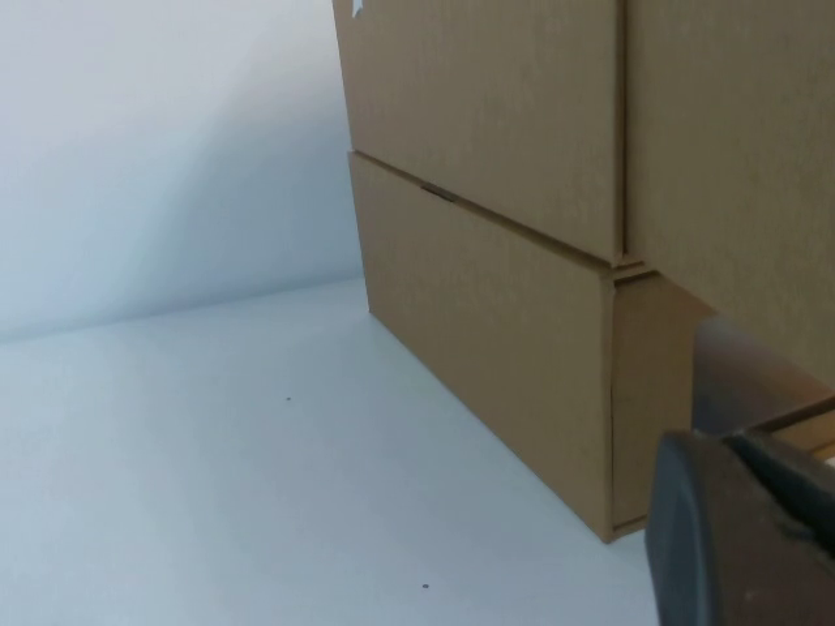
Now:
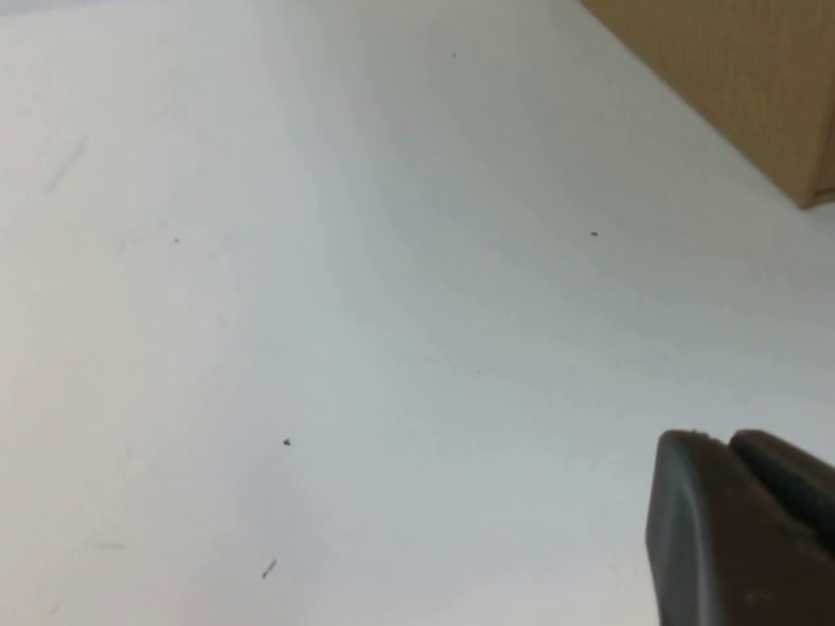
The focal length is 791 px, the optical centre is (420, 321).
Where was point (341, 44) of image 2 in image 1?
[176, 396]
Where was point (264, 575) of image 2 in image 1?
out of view
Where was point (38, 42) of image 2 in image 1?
out of view
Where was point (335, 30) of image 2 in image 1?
[171, 381]
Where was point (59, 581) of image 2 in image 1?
out of view
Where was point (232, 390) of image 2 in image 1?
out of view
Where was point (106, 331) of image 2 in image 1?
out of view
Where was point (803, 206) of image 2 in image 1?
[605, 540]
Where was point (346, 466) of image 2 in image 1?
out of view
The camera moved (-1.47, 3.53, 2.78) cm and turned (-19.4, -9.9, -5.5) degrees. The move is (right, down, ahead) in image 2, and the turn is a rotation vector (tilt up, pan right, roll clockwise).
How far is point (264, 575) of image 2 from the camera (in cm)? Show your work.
Match in image 1: out of view, so can't triangulate
Estimated depth ≈ 25.3 cm
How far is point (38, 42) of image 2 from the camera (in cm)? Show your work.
Match in image 1: out of view, so can't triangulate
Estimated depth ≈ 62.5 cm
